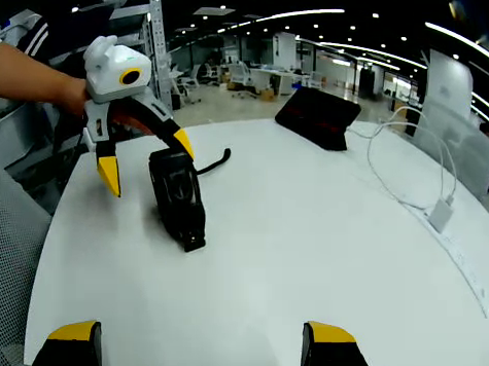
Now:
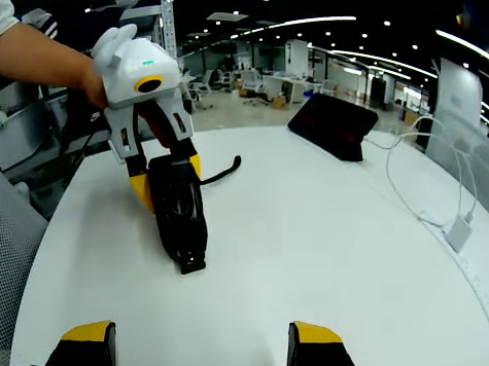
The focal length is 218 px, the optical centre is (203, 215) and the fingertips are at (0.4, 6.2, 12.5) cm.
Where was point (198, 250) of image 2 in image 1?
[198, 229]
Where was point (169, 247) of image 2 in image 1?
[171, 229]
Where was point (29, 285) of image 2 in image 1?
[38, 278]
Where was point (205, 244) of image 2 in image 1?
[203, 224]
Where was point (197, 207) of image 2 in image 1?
[195, 192]
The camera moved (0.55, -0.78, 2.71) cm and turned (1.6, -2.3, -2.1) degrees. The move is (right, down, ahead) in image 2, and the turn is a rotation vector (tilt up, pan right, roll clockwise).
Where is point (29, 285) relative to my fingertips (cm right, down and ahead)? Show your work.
In image 1: (38, 278)
Lens distortion: too large to triangulate
Depth ≈ 18.8 cm
Right of the camera ≈ -20.7 cm
Down from the camera ≈ 8.3 cm
Offset = (right, down, depth) − fingertips = (-20.7, 8.3, 18.8) − (0.4, 6.2, 12.5) = (-21.1, 2.1, 6.3) cm
If I closed now, would that point be between the fingertips? no
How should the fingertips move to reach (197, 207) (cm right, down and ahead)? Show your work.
In image 1: (195, 192)
Lens distortion: small
Without the rotation = (195, 192) rotated by (-1.6, 2.3, 2.1) degrees = (204, 198)
Disparity in y = 198 − 207 = -9 px, too small to triangulate
Depth ≈ 19.4 cm
Right of the camera = (x − centre x) × depth / focal length = (197 − 203) × 19.4 / 218 = -0.5 cm
Down from the camera = (y − centre y) × depth / focal length = (207 − 215) × 19.4 / 218 = -0.7 cm
Offset = (right, down, depth) − fingertips = (-0.5, -0.7, 19.4) − (0.4, 6.2, 12.5) = (-0.9, -6.9, 6.9) cm
If I closed now, would that point be between the fingertips? no
